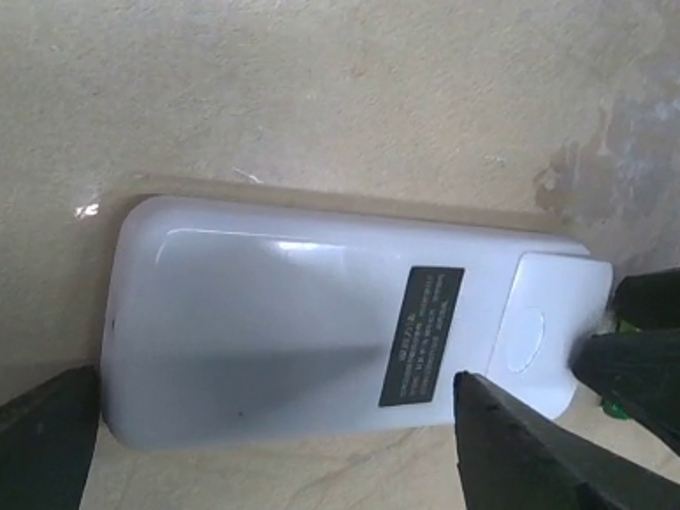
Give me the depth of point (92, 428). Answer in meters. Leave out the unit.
0.138
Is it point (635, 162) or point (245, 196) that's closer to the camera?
point (245, 196)
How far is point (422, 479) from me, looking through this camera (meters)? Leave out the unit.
0.214
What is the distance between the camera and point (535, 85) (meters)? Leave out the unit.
0.187
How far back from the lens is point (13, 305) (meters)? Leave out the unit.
0.135
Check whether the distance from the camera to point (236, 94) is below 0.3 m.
Yes.
